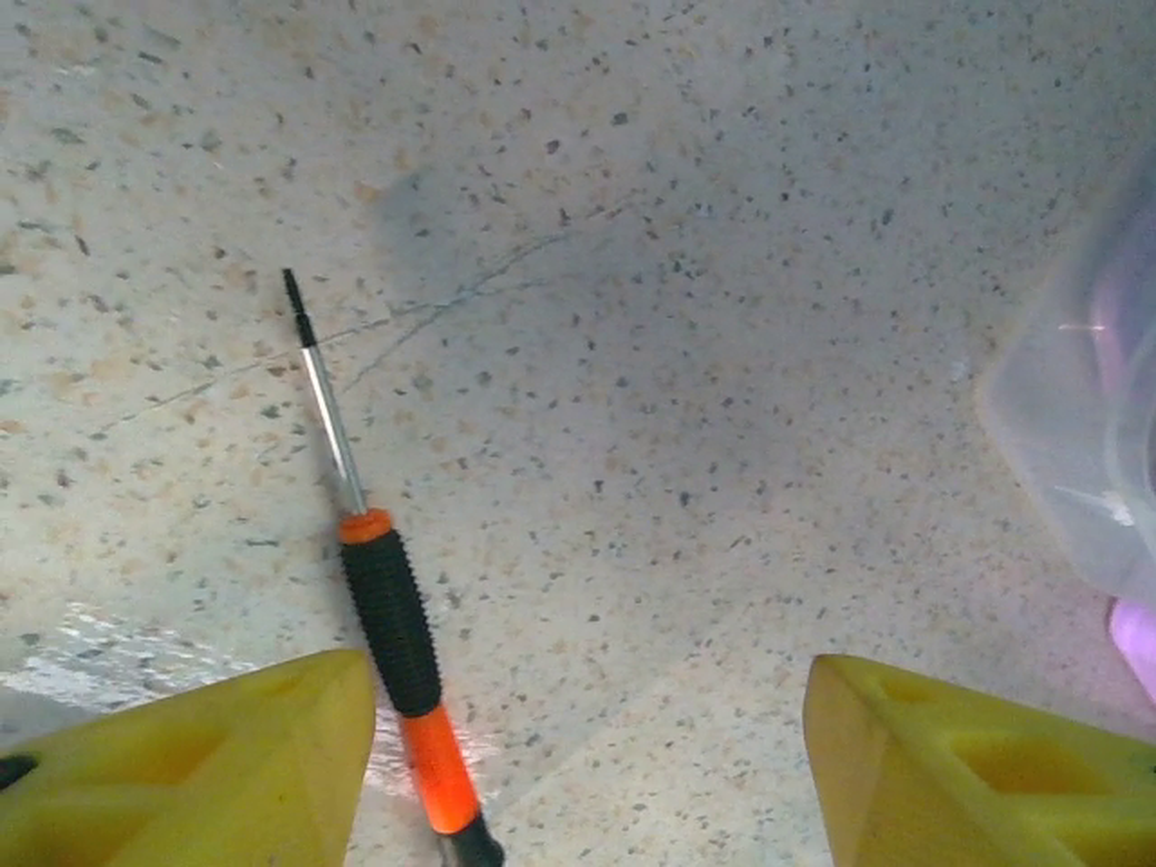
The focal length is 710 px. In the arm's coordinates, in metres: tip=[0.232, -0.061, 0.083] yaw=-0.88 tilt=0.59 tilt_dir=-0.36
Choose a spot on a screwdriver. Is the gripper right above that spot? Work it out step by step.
Screwdriver: at (380, 577)
Spot straight below the gripper: (420, 531)
Gap right in the picture ~ -0.012 m
Gap up in the picture ~ -0.004 m
Picture right, in the arm's axes = (cos(yaw), sin(yaw)) = (cos(-0.88), sin(-0.88)) = (0.637, -0.771)
Picture up, in the arm's axes = (-sin(yaw), cos(yaw)) = (0.771, 0.637)
Move = gap right * picture right + gap up * picture up = -0.012 * (0.637, -0.771) + (-0.004) * (0.771, 0.637) = (-0.011, 0.007) m
New position = tip + move = (0.232, -0.061) + (-0.011, 0.007) = (0.221, -0.054) m
Distance to move = sqrt((-0.011)**2 + 0.007**2) = 0.013 m
Lined up (within 0.02 m)? 0.013 < 0.02, so yes
